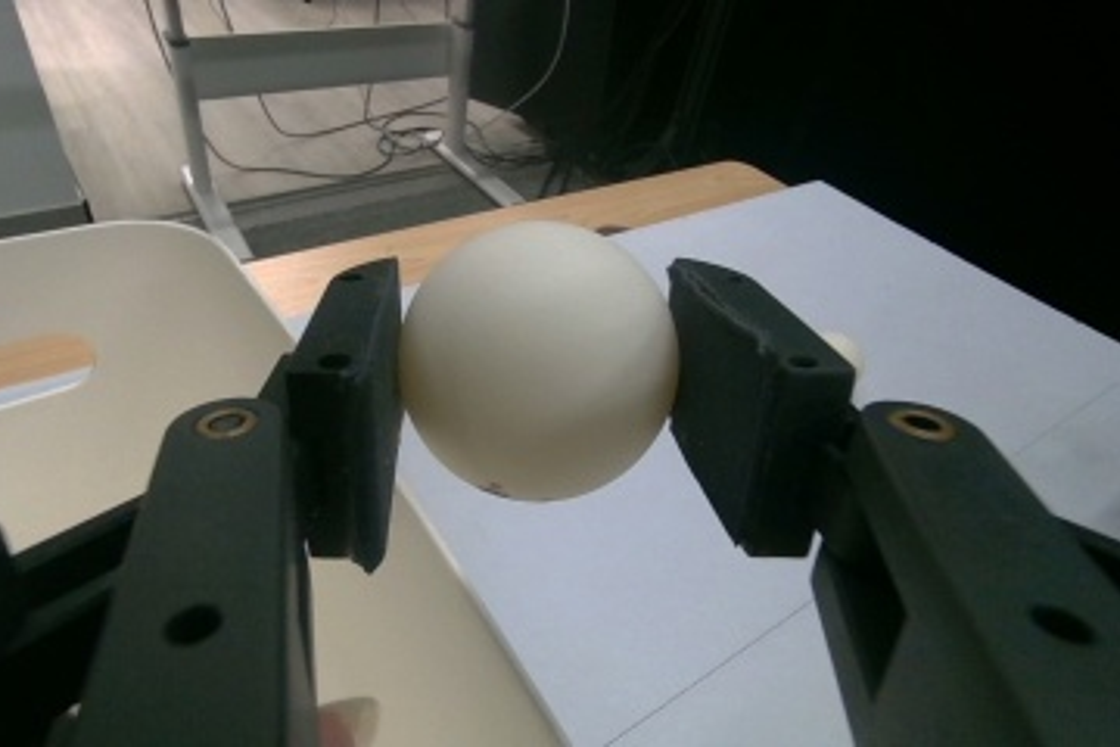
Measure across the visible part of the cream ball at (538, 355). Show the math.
Real span ≈ 4.3 cm
Edges: (538, 222), (538, 502)
Apparent span = 502 − 222 = 280 px
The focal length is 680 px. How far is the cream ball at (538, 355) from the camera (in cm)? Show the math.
Depth = focal length × real span ÷ apparent span = 680 × 4.3 ÷ 280 = 10.4 cm
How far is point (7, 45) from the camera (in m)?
1.36
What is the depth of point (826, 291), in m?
0.53
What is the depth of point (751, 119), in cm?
160.4
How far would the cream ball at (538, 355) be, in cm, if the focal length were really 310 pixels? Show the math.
Depth = focal length × real span ÷ apparent span = 310 × 4.3 ÷ 280 = 4.8 cm
